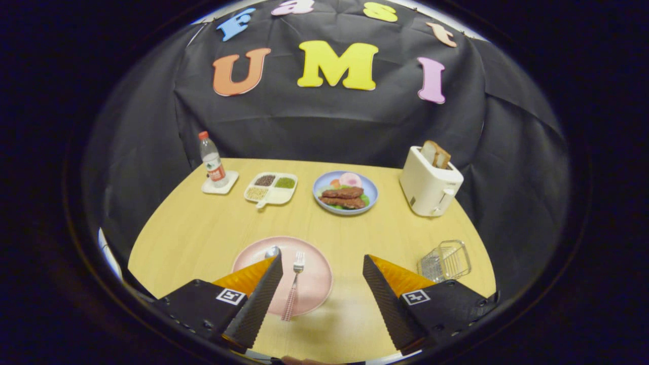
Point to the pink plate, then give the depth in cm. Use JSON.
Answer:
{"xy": [317, 253], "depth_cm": 30.8}

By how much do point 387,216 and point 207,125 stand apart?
947 mm

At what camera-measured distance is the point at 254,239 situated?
1.125ft

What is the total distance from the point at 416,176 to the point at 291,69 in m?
0.69

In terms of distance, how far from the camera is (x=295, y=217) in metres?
0.42

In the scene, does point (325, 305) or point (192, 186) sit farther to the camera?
point (192, 186)

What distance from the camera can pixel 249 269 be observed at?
0.330 ft

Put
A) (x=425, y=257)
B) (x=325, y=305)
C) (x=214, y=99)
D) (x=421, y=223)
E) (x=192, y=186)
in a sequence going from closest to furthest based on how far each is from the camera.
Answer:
(x=325, y=305) < (x=425, y=257) < (x=421, y=223) < (x=192, y=186) < (x=214, y=99)

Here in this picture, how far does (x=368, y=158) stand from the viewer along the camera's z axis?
2.573ft

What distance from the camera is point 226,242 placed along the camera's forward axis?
0.32m

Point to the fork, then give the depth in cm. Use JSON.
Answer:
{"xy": [294, 286], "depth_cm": 25.1}

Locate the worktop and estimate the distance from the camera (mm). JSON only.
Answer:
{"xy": [203, 228], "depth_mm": 332}

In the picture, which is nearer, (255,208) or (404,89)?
(255,208)

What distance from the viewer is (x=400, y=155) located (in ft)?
2.52

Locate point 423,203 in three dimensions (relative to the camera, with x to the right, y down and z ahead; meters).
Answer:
(0.273, 0.059, 0.413)

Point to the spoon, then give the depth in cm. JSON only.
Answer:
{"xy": [272, 251], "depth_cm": 30.6}

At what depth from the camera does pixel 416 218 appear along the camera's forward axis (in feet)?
1.41

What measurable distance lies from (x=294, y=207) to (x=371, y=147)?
506 mm

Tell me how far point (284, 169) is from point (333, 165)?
7.99 inches

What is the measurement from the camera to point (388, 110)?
63.1 cm

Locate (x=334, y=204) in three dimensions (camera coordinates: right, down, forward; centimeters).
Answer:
(1.5, 6.0, 45.1)
